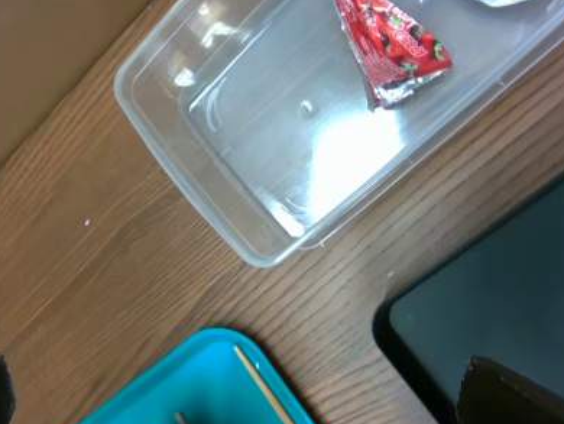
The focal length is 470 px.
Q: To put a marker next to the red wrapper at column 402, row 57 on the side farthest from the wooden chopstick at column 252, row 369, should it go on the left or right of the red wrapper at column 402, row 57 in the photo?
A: Right
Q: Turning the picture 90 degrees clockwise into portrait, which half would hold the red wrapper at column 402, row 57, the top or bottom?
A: Bottom
